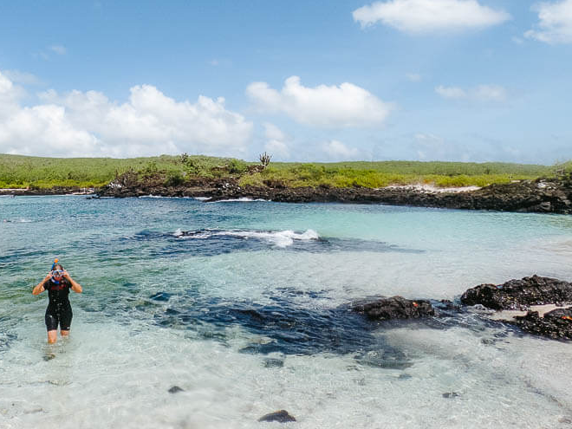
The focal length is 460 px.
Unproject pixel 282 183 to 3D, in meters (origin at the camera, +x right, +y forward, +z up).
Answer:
(-1.81, 73.24, 5.02)

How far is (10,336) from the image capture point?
11099 millimetres

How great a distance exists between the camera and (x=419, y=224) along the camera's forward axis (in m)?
40.3

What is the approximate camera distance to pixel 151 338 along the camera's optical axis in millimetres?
11940

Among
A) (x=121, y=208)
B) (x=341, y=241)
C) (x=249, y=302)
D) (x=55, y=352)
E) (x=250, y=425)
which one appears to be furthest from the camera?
(x=121, y=208)

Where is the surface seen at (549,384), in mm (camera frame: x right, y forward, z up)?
(4812, 11195, -3242)

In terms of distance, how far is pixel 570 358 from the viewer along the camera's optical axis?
12790 mm

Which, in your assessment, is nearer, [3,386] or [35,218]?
[3,386]

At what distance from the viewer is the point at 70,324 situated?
12.0 metres

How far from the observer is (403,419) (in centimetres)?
915

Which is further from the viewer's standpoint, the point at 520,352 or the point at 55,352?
the point at 520,352

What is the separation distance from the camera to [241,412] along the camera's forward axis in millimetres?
8806

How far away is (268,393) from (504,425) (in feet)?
12.8

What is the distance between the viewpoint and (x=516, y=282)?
17381 millimetres

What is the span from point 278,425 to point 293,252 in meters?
16.9

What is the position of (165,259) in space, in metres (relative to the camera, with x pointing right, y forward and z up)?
(-6.32, 22.49, -2.29)

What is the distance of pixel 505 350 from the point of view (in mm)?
12950

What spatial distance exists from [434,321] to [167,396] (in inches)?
333

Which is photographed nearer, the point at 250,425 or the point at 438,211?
the point at 250,425

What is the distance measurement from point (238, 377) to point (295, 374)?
3.99ft

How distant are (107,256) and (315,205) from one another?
39214 mm

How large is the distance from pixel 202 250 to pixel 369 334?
44.8 ft

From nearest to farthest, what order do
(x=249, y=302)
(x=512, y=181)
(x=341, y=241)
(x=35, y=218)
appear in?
(x=249, y=302), (x=341, y=241), (x=35, y=218), (x=512, y=181)
